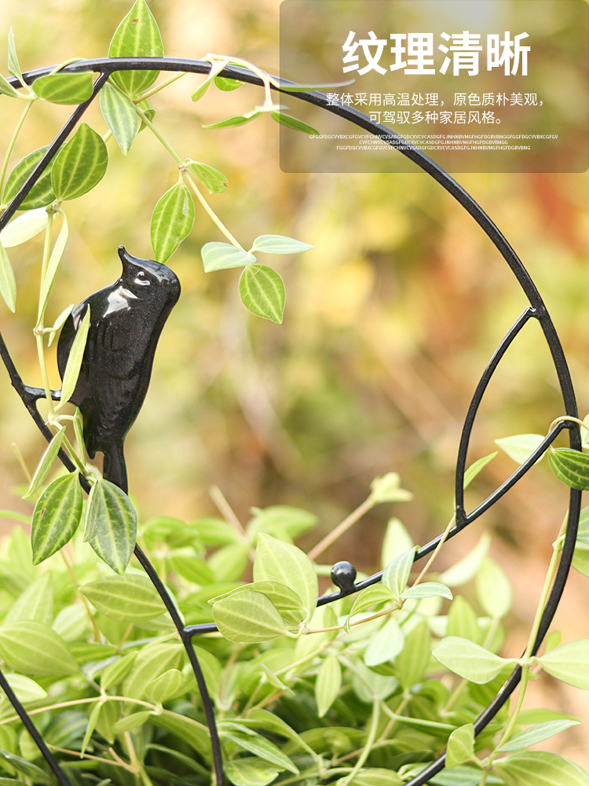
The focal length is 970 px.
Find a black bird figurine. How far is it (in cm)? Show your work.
Location: (118, 354)
Endpoints: (104, 477), (137, 260)
Apparent span = sqrt((137 - 104)**2 + (477 - 260)**2) = 219 px
Real span ~ 8.3 cm
Depth = focal length * real span / apparent span = 970 * 8.3 / 219 = 36.8 cm
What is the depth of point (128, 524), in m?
0.361
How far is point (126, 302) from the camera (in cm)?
36.5
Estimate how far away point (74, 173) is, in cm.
35.6
